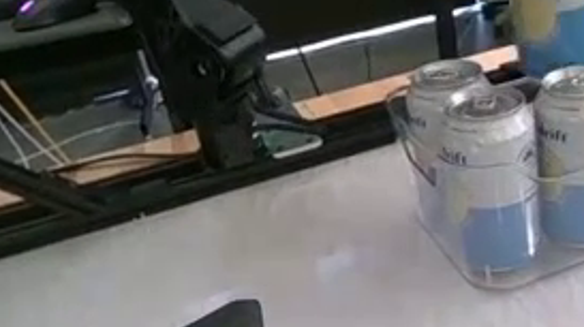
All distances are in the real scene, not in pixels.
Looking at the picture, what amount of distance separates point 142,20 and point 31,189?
0.576 ft

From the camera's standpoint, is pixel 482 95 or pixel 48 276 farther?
pixel 48 276

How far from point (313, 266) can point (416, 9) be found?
2660 millimetres

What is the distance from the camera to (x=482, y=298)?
0.472 metres

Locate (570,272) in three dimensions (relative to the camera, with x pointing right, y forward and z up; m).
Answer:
(0.200, 0.473, -0.078)

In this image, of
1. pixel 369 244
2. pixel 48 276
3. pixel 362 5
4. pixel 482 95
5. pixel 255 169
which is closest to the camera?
pixel 482 95

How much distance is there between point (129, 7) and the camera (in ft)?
2.151

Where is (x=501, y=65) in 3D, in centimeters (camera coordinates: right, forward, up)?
(25.5, 82.4, 12.1)

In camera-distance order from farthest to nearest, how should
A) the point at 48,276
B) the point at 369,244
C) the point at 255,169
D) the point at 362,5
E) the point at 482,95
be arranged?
the point at 362,5
the point at 255,169
the point at 48,276
the point at 369,244
the point at 482,95

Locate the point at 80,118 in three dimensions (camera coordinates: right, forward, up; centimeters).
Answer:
(-83.9, 308.5, 17.7)

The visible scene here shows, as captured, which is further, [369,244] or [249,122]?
[249,122]

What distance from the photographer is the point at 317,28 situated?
120.51 inches

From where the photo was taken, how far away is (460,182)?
0.459 m

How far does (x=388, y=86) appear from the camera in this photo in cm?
85.3

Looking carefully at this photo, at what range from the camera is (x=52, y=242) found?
2.225 feet

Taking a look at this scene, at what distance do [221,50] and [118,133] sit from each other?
8.212ft

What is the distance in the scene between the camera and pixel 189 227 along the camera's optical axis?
0.649 metres

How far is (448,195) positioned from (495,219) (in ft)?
0.126

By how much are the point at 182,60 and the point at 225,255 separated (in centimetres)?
18.0

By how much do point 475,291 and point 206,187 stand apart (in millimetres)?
308

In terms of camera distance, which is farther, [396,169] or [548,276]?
[396,169]

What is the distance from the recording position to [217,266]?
58.5 cm

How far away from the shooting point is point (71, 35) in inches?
47.40
